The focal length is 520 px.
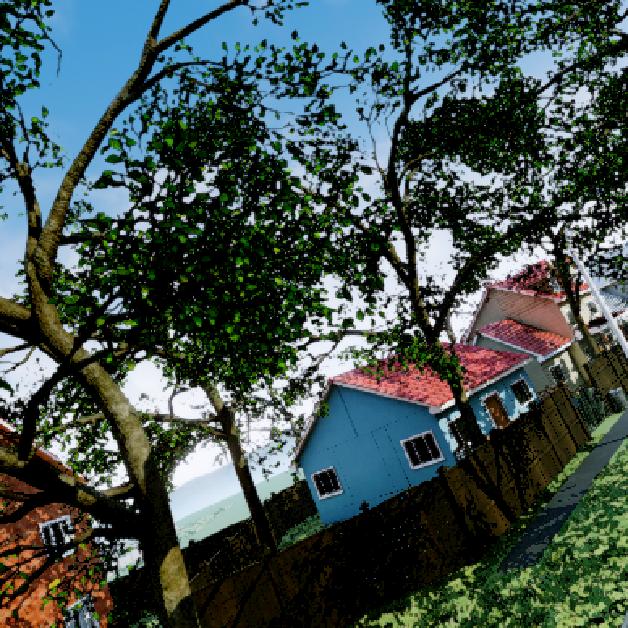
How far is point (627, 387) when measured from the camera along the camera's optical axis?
87.2ft

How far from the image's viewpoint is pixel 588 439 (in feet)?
70.5

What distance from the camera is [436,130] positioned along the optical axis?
755 inches

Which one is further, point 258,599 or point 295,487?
point 295,487

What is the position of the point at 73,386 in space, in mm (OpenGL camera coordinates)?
(-7957, -2332, -18650)

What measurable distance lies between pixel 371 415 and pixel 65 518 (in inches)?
527

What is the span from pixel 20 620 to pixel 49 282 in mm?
14570

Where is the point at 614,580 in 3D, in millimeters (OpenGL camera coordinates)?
(6159, -5390, -10382)

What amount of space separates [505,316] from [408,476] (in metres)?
18.8

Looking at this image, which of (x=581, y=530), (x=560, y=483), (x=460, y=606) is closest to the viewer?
(x=460, y=606)

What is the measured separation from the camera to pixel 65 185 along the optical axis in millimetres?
8278

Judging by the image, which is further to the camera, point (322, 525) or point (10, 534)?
point (322, 525)

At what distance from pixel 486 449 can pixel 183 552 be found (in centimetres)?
1789

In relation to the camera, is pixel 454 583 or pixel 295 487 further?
pixel 295 487

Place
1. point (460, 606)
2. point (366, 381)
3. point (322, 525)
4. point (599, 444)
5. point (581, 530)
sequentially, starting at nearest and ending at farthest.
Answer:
1. point (460, 606)
2. point (581, 530)
3. point (599, 444)
4. point (366, 381)
5. point (322, 525)

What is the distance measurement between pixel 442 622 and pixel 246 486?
8.35m

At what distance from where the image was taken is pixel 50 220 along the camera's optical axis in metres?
8.20

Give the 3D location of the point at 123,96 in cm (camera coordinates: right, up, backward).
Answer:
(-297, 349, -836)

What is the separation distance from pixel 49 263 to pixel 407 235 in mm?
12611

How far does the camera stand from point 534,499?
17.0 metres

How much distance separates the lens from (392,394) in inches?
955

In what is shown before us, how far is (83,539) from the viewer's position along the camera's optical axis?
8.51 m

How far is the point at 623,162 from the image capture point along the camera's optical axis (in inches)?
545
